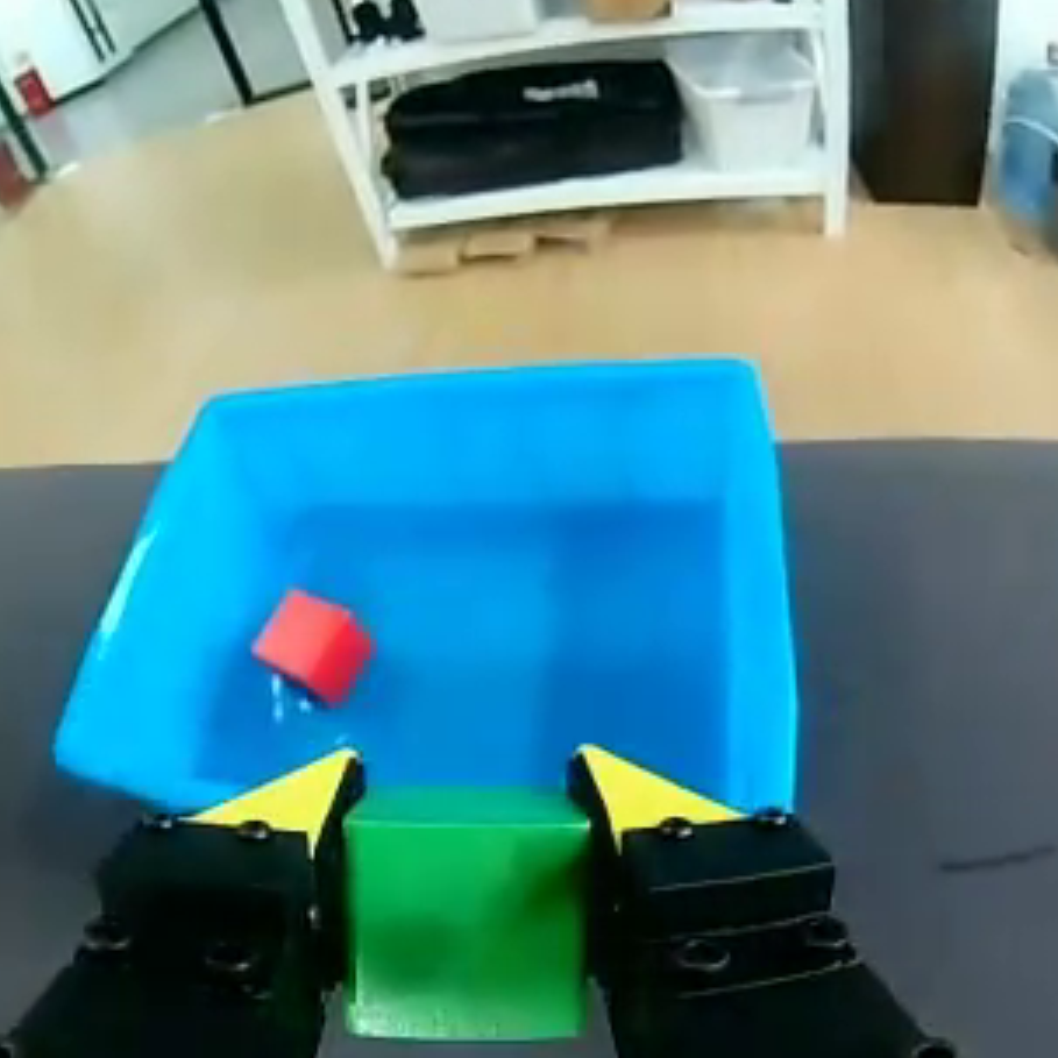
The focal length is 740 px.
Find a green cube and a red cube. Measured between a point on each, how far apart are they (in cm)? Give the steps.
Green cube: at (466, 913), depth ≈ 8.7 cm
Red cube: at (312, 644), depth ≈ 26.1 cm
Gap in the image plane ≈ 6.2 cm
Depth gap = 26.1 − 8.7 = 17.4 cm
Straight-line distance = √(gap in the image plane² + depth gap²) = √(6.2² + 17.4²) = 18.5 cm
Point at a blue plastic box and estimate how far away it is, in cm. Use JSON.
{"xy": [431, 399], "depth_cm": 27.7}
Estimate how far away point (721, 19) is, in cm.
116.1
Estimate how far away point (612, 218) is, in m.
1.69
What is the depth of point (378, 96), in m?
1.75
